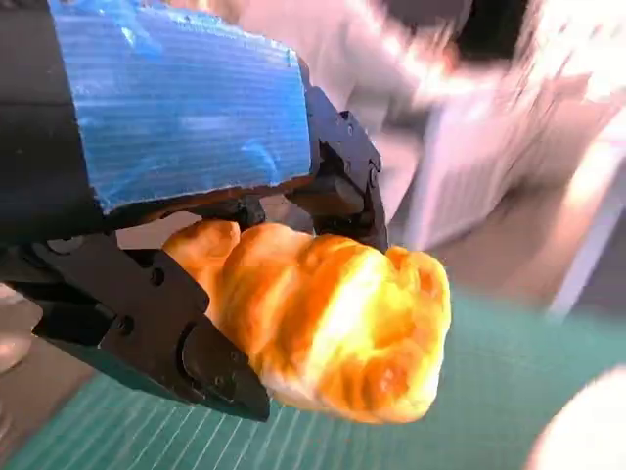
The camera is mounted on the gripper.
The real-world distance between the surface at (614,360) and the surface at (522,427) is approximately 11 centimetres.
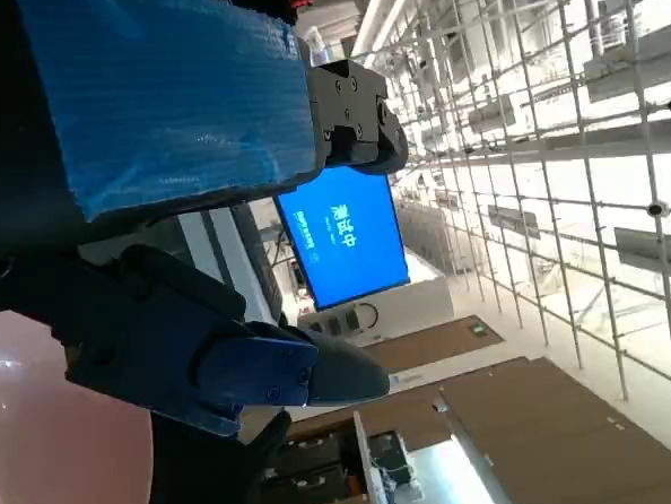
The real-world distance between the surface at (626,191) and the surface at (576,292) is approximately 112 centimetres.
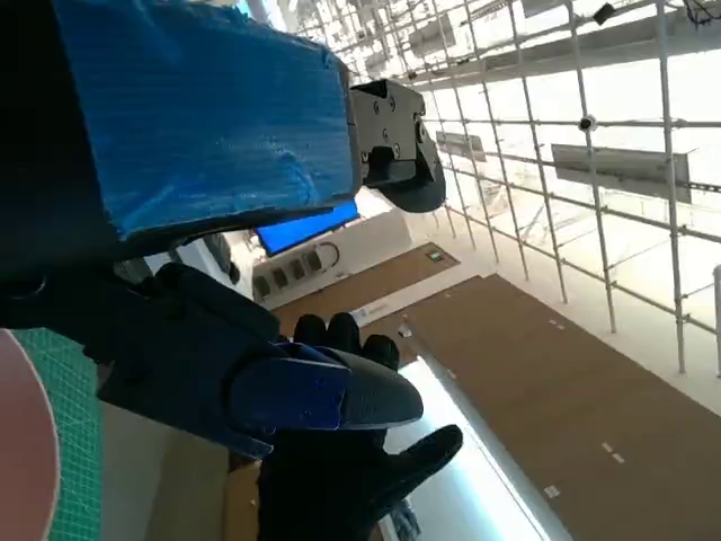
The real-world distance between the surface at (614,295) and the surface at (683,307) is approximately 48 centimetres.
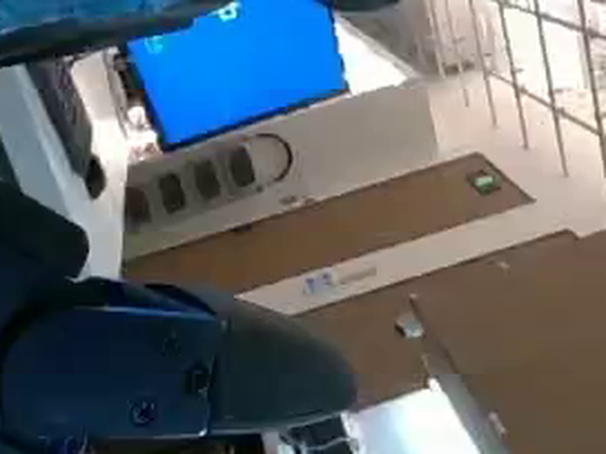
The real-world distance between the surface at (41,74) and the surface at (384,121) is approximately 357 centimetres.
